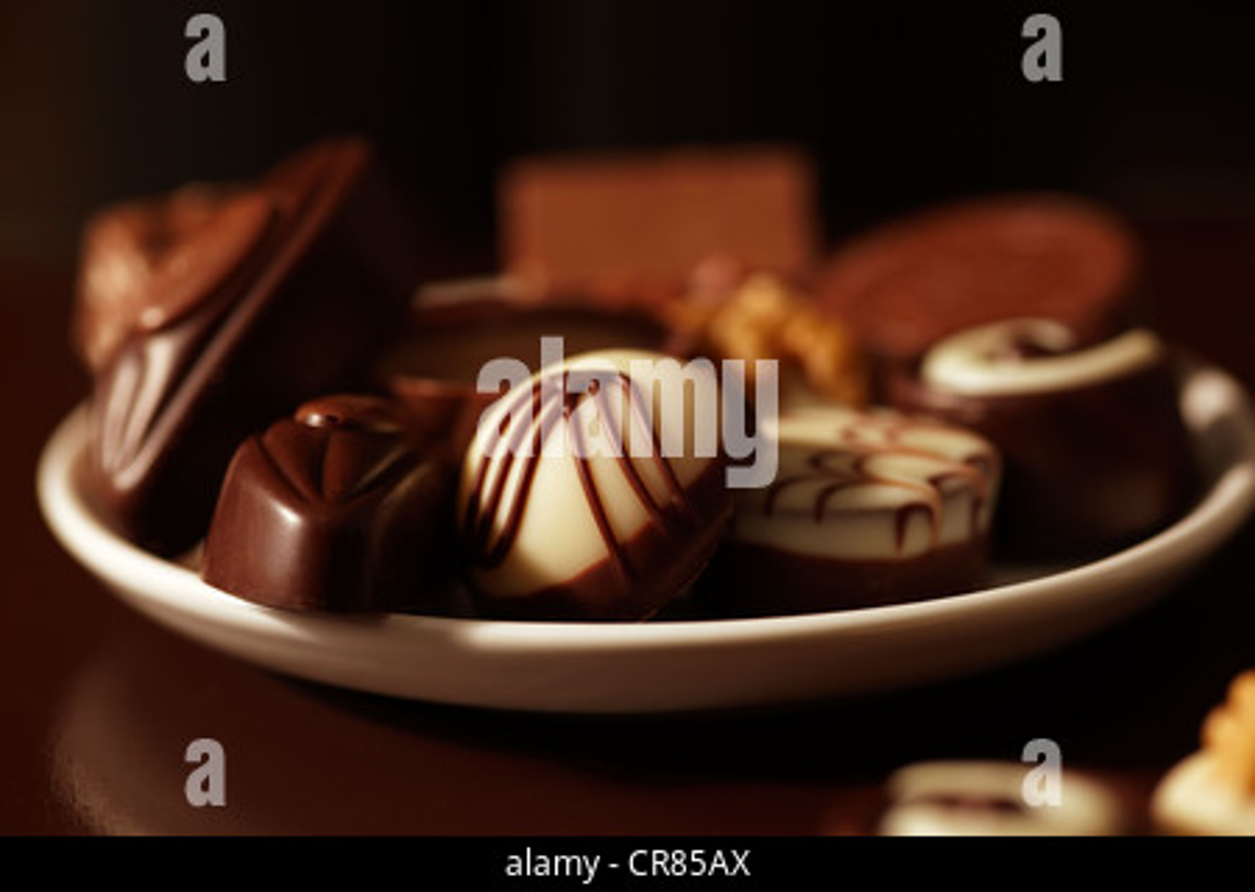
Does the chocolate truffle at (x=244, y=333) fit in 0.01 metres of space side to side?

no

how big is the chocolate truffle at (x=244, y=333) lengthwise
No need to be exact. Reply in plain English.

0.04 metres, roughly.

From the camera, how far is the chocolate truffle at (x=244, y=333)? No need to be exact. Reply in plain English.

It's 0.25 metres away.

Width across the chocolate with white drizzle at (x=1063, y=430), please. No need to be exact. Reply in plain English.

Somewhere near 0.03 metres.

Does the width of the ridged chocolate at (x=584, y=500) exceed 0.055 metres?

no

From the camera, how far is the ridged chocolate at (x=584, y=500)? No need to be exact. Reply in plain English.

It's roughly 0.23 metres from the lens.

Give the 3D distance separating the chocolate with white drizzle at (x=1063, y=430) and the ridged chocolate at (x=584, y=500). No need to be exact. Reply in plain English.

The distance is about 0.06 metres.

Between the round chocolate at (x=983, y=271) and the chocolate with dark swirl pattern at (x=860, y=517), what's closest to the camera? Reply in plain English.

It looks like the chocolate with dark swirl pattern is nearer.

